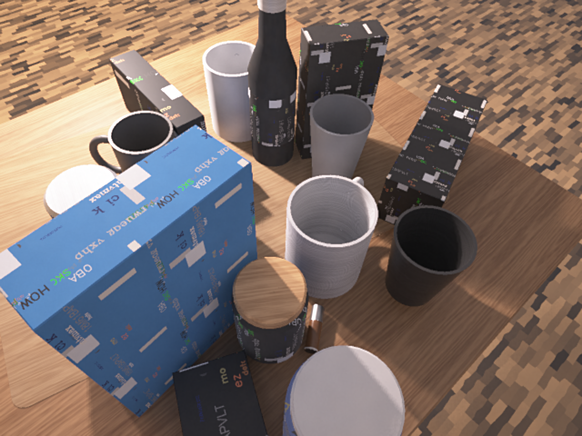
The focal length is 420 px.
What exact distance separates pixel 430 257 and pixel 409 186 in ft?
0.279

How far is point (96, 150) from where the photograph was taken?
524 mm

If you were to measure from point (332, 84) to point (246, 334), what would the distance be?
0.312 metres

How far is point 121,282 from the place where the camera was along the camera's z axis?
0.261 metres

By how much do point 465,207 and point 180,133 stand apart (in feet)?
1.259

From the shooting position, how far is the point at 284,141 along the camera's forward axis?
0.564 meters

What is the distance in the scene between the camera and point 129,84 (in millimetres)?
576

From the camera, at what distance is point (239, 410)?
0.382 meters

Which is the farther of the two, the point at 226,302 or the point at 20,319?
the point at 20,319

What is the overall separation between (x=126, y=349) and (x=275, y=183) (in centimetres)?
32.2

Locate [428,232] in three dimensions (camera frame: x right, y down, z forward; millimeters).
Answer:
(152, 17, 464)

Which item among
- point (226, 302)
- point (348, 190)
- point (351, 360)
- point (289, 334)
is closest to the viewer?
point (351, 360)

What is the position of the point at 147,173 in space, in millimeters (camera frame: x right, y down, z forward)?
(-99, -31, 292)

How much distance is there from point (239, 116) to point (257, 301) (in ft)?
1.025

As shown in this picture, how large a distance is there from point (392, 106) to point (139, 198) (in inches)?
20.21

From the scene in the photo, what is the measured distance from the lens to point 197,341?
0.409 metres

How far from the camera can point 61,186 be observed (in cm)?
42.3

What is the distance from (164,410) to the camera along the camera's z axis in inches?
15.97

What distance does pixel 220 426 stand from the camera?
373 millimetres

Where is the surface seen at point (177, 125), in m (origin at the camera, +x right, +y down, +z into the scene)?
(-0.138, -0.113, 0.514)

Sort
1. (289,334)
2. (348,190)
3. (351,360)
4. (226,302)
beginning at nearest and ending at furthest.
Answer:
(351,360) → (289,334) → (226,302) → (348,190)

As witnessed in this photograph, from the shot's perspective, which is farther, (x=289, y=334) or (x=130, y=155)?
(x=130, y=155)
